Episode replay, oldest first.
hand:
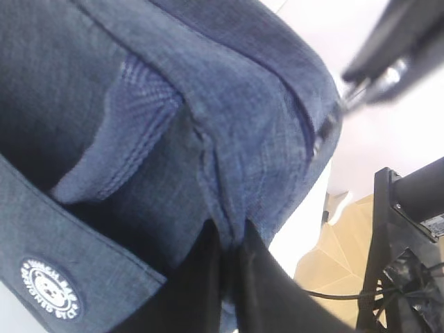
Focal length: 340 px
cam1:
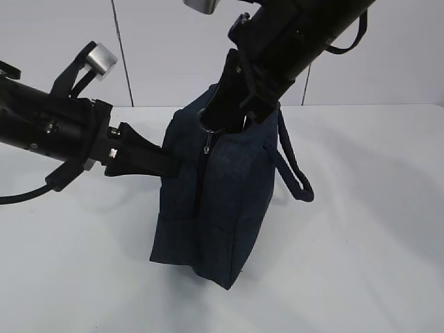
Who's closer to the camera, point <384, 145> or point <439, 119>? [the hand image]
Point <439, 119>.
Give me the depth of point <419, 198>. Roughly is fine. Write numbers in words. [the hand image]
Fifty-four centimetres.
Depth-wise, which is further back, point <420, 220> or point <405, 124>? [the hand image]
Point <405, 124>.
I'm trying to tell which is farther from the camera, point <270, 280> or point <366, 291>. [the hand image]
Point <366, 291>.
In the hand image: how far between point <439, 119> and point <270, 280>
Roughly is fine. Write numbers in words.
One hundred forty-four centimetres.
